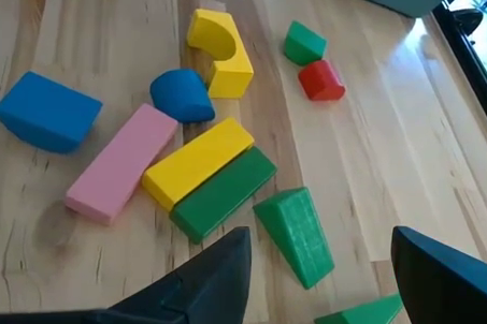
Scanning the photo from the right edge inward, does the pink bar near (98, 195) show up later than the yellow bar near (174, 176)? Answer in JSON. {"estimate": "yes"}
If they were matching objects, which would take up more pixels in this wrist-camera shot, the blue block near (45, 112) or the green cube near (303, 44)? Answer in JSON. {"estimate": "the blue block"}
If a pointer landed on the pink bar near (98, 195) when it was meant for the green cube near (303, 44), which direction would correct it, left or right? Answer in JSON. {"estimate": "right"}
To increase the gap between the yellow arch and the green cube near (303, 44) by moving only the yellow arch, do I sweep it right or left in the image? Answer in JSON. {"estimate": "left"}
If this camera image were flipped horizontally twice, which side of the yellow bar near (174, 176) would the blue block near (45, 112) be on: right or left? Answer in JSON. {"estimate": "left"}
Moving at the same steady speed straight from the camera, which could the gripper reach first, the yellow arch or the pink bar near (98, 195)? Answer in JSON. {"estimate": "the pink bar"}
